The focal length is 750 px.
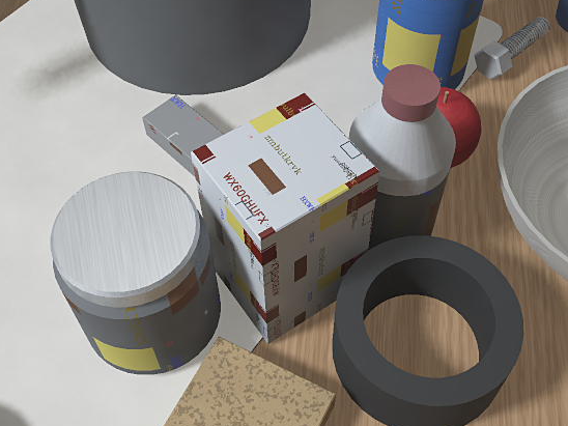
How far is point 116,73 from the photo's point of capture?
60.2 cm

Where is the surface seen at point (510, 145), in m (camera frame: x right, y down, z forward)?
(0.153, -0.045, 0.506)

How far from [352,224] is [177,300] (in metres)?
0.10

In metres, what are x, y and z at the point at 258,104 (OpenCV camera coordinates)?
(-0.020, -0.085, 0.587)

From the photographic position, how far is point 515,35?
59.8 centimetres

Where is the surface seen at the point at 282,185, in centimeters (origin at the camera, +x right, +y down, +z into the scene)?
(-0.1, -1.5, 38.9)

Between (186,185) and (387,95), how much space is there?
19.9 cm

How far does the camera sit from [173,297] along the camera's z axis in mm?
399

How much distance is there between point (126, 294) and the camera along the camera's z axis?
381mm

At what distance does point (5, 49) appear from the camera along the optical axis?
62.4 centimetres

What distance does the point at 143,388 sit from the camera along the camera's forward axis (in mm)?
460

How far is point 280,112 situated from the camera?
0.42 meters

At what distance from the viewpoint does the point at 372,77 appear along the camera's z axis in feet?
1.97

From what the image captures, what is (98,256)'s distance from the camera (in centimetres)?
39.2
